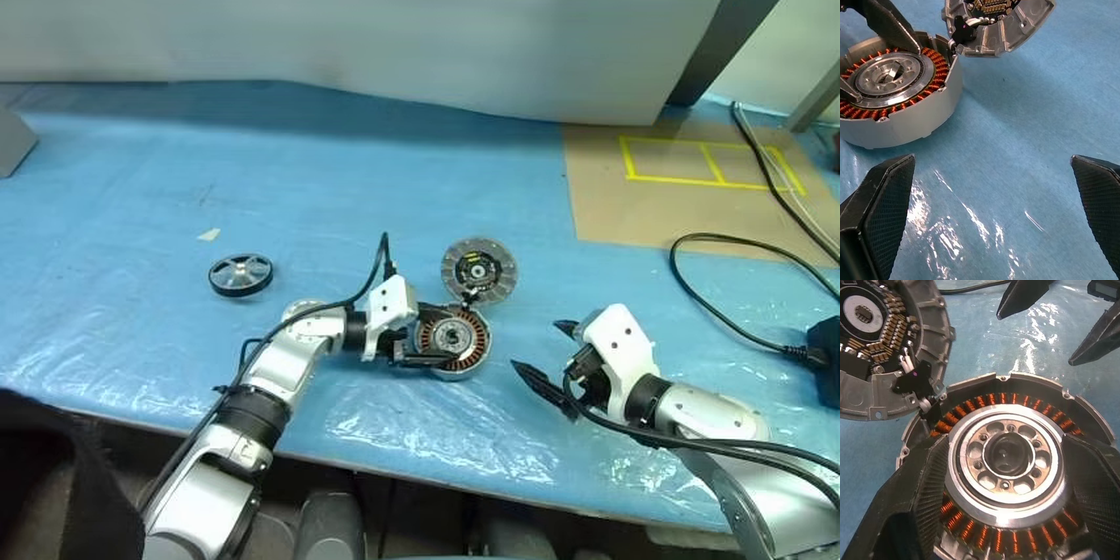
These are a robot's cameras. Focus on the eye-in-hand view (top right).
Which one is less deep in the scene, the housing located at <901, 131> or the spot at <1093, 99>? the housing located at <901, 131>
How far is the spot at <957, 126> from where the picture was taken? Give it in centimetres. approximately 16.3 cm
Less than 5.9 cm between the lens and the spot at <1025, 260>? no
